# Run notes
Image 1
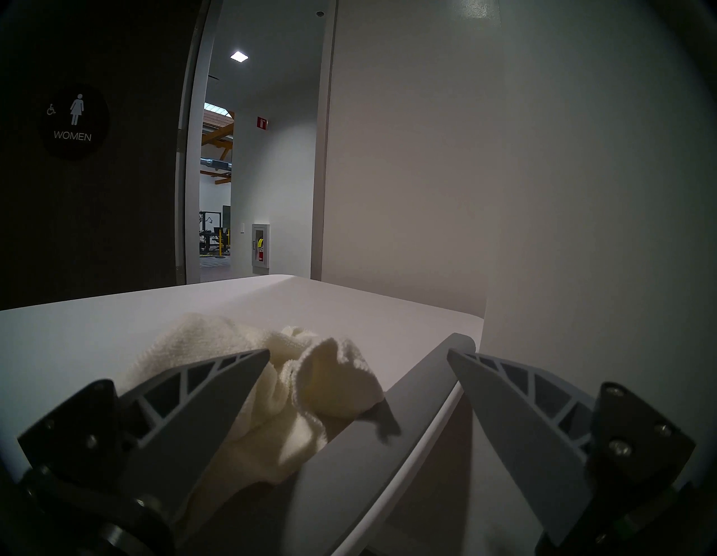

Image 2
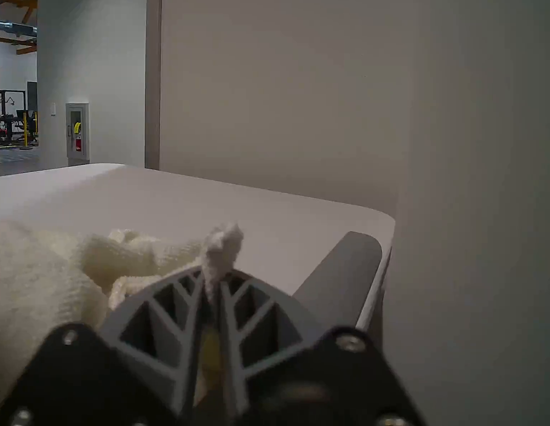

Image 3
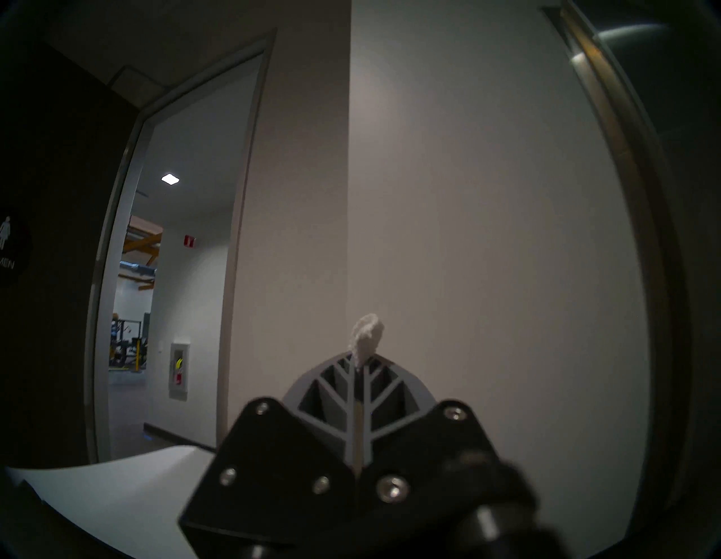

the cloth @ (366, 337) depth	11.5 cm
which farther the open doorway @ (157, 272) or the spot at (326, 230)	the open doorway @ (157, 272)
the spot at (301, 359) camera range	65.6 cm
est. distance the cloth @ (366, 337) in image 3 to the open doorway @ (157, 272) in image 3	437.1 cm
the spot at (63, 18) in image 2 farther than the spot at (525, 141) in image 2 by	261.1 cm
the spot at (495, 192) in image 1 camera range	50.3 cm
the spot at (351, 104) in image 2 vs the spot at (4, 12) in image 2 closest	the spot at (351, 104) in image 2
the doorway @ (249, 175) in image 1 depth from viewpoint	346.8 cm
